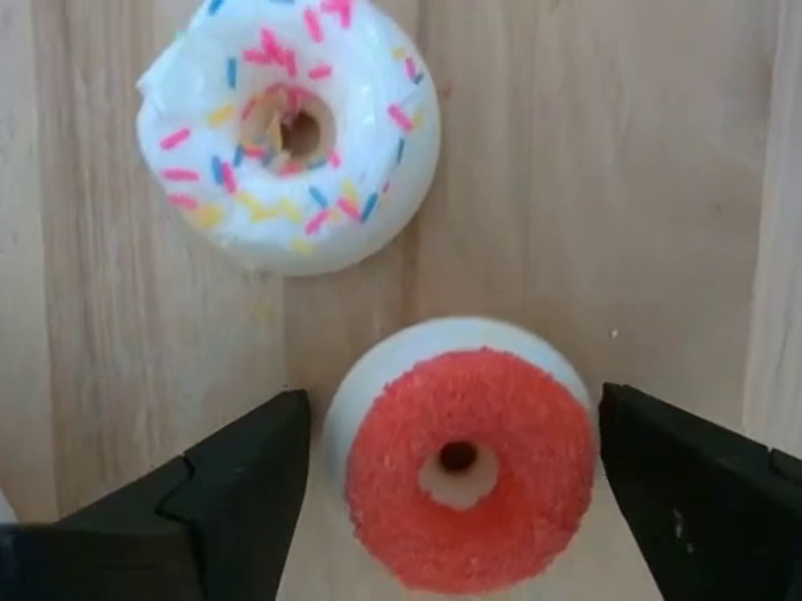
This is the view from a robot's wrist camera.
Operator: If a card slides sideways across the lens and the red donut at <470, 454> is still visible after the white sprinkled donut at <291, 131> is hidden, which side did the card come from, left or right? Return JSON.
Robot: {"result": "left"}
Operator: Sweeping your eyes across this photo in one direction, from which side, left or right, should you start so that the white sprinkled donut at <291, 131> is seen before the red donut at <470, 454>? Return JSON.
Robot: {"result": "left"}
